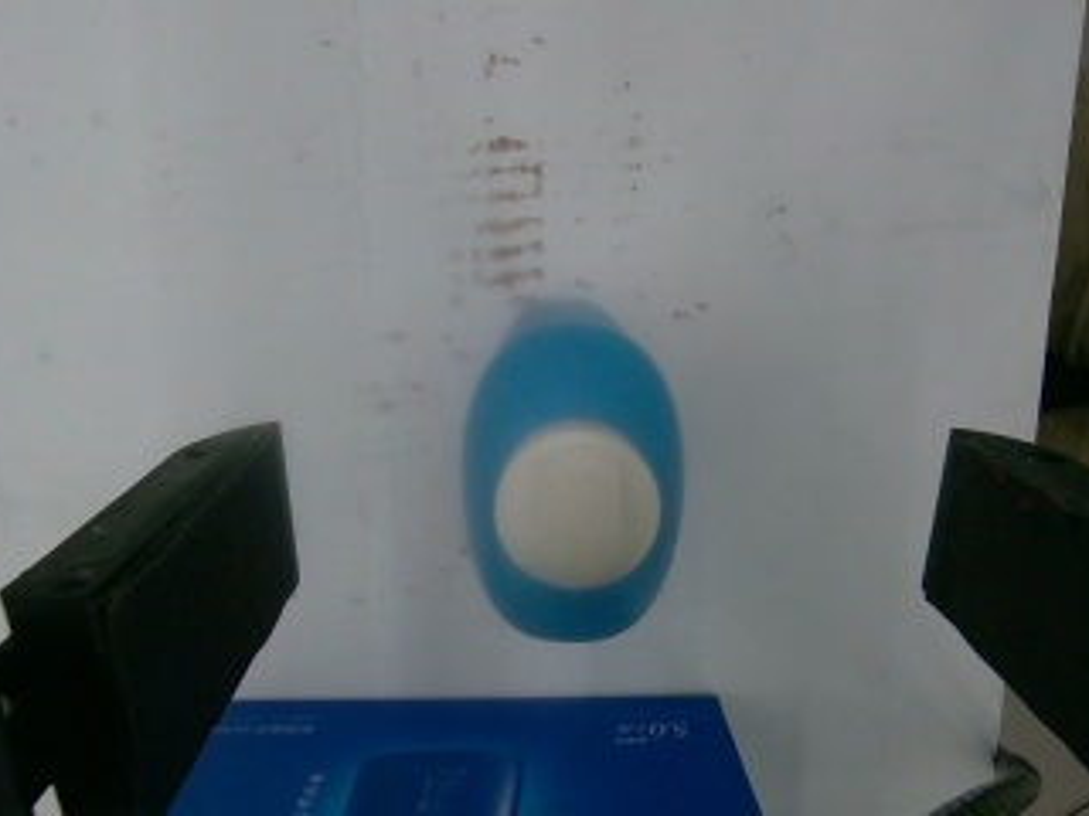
Could you estimate how far the cap near <580, 508> is from the camera in mm? Roughly is fine. Just the number.
142
How wide do my fingers need to spread to hold the cap near <580, 508> in mm? Roughly is fine. Just the number.
32
